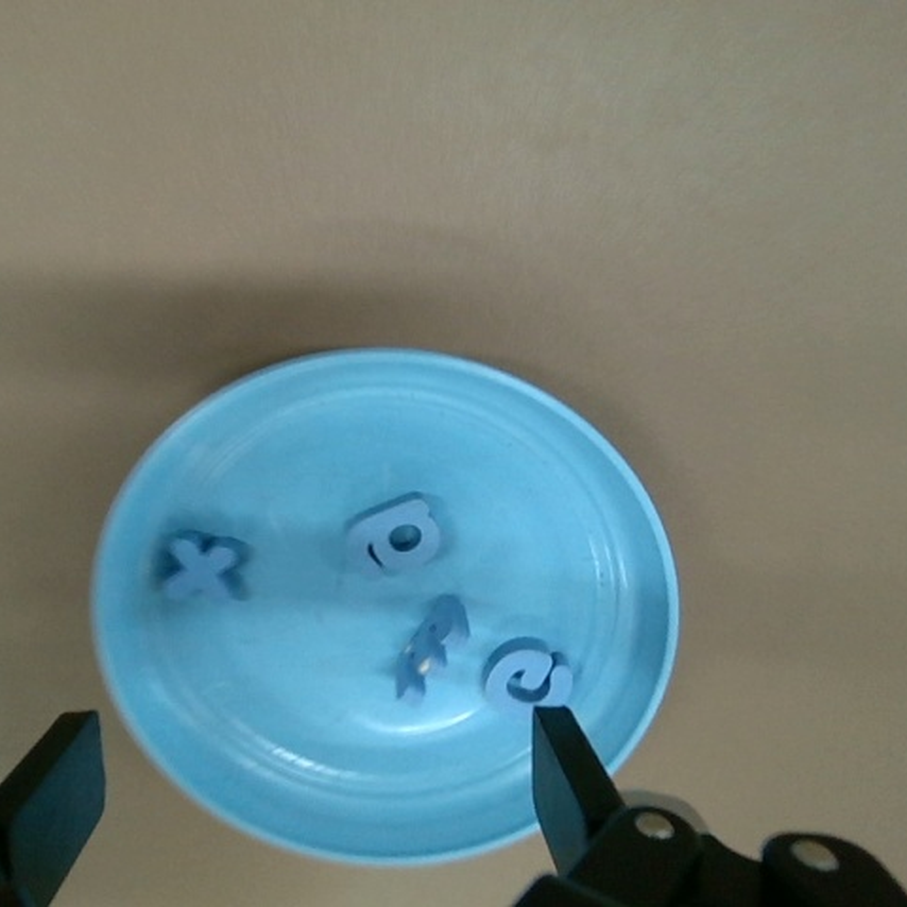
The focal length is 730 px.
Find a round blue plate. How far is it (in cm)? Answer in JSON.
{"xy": [257, 698], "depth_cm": 28.1}
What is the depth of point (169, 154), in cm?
22.8
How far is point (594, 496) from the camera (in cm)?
24.5
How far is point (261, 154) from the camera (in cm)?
22.7
